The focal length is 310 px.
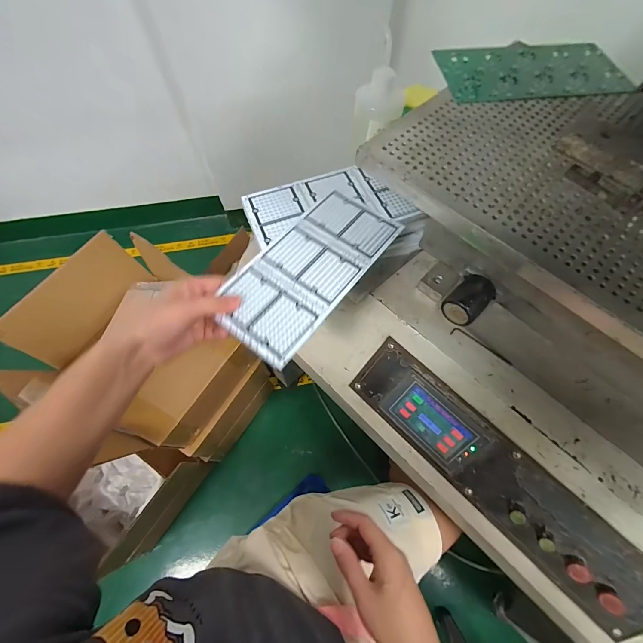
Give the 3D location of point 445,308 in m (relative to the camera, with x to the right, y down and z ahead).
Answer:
(0.120, -0.013, 0.304)

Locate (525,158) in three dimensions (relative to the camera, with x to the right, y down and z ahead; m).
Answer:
(0.207, -0.165, 0.318)

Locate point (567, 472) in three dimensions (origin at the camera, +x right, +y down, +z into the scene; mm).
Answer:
(296, 181, 377)

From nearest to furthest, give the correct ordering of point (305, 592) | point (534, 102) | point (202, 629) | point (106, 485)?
1. point (202, 629)
2. point (534, 102)
3. point (305, 592)
4. point (106, 485)

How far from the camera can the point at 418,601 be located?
311mm

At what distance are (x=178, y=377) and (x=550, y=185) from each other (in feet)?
2.151

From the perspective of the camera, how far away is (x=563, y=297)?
259 mm

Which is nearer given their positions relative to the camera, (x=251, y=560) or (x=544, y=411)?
(x=544, y=411)

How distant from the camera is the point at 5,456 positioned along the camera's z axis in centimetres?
27.3

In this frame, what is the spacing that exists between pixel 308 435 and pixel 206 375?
50.5cm

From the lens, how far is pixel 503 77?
0.379 metres

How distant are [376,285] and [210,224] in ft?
4.594

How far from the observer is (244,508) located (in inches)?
38.64

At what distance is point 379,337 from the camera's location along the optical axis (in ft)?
1.535

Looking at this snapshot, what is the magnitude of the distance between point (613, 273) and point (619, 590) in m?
0.379

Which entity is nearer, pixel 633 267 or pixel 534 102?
pixel 633 267

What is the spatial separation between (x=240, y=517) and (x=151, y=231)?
1.351 meters

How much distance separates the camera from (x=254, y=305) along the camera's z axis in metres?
0.349

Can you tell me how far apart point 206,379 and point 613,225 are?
2.269 feet

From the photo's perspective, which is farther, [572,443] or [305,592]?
[305,592]

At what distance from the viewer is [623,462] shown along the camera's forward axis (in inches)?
14.51

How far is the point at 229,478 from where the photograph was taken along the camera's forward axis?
1.014 metres

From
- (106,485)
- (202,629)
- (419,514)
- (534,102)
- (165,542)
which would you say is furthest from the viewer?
(165,542)
